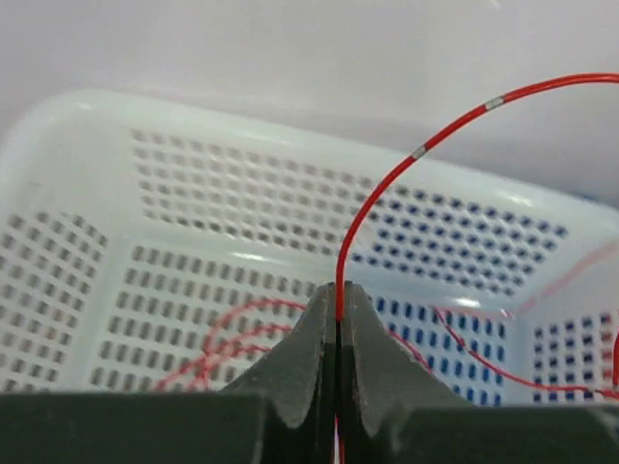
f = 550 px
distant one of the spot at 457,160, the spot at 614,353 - the spot at 457,160
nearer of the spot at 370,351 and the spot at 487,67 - the spot at 370,351
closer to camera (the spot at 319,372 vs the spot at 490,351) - the spot at 319,372
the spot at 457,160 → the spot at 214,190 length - 16.0 cm
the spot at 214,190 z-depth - 32.6 cm
